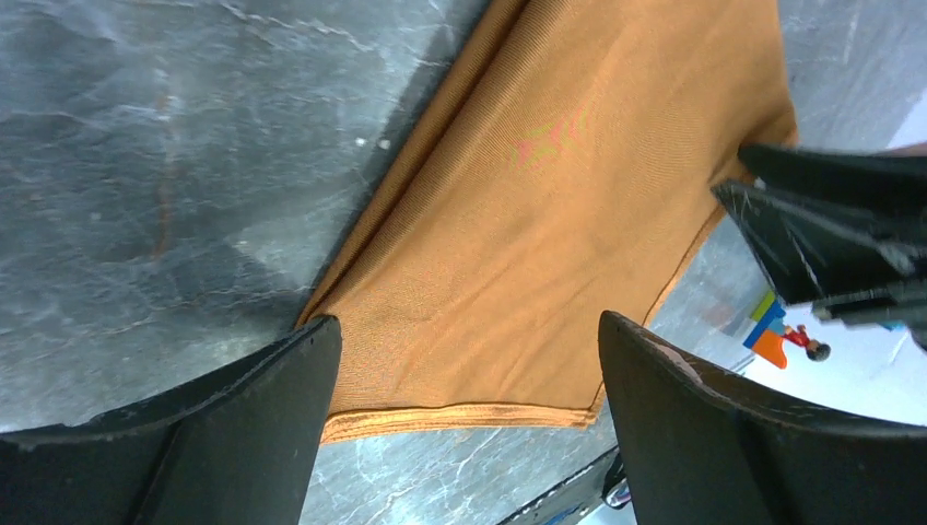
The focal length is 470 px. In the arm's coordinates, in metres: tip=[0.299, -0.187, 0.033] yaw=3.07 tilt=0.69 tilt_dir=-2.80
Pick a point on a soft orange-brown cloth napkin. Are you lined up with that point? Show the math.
Soft orange-brown cloth napkin: pixel (539, 219)
Spot straight below the gripper: (423, 286)
Offset right in the picture: about 0.056 m
Offset up in the picture: about 0.006 m
Picture right, in the arm's axes = (cos(yaw), sin(yaw)) = (cos(3.07), sin(3.07)) = (-0.997, 0.072)
Picture up, in the arm's axes = (-sin(yaw), cos(yaw)) = (-0.072, -0.997)
Move = offset right * picture right + offset up * picture up = 0.056 * (-0.997, 0.072) + 0.006 * (-0.072, -0.997) = (-0.056, -0.002) m
Goal = tip + move = (0.299, -0.187) + (-0.056, -0.002) = (0.243, -0.189) m
Distance to move = sqrt((-0.056)^2 + (-0.002)^2) = 0.056 m
Lined up (within 0.02 m)? 0.056 >= 0.02, so no
